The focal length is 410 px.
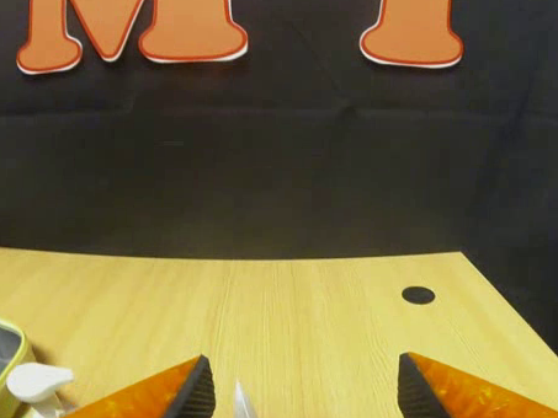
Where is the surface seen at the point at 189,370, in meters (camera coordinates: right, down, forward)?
(-0.035, 0.071, 0.139)

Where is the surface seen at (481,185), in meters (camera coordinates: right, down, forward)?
(0.351, -0.044, 0.627)

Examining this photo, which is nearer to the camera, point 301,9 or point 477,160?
point 301,9

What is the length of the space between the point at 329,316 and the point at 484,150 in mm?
395

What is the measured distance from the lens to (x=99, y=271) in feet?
2.151

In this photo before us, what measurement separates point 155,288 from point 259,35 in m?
0.467

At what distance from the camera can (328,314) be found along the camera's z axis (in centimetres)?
55.0

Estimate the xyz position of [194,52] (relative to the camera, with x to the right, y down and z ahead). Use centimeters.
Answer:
(-11.8, -24.1, 49.4)

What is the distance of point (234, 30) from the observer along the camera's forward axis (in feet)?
1.579

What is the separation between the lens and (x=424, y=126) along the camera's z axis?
1.864 feet

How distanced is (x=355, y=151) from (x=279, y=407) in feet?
1.370

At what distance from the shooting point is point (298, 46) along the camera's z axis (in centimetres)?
50.1

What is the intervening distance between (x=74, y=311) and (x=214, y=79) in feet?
1.473

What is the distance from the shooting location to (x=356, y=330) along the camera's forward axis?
511 millimetres

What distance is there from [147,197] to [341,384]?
434 mm

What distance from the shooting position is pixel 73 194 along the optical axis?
0.611 meters

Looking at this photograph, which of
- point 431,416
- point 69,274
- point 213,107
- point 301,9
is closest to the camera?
point 431,416

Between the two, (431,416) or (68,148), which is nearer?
(431,416)

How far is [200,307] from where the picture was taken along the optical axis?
0.567m

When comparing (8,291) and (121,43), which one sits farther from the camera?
(8,291)

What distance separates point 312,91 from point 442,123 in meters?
0.214

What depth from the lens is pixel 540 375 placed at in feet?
1.230

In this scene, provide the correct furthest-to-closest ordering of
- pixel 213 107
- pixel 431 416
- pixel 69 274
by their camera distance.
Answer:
1. pixel 69 274
2. pixel 213 107
3. pixel 431 416
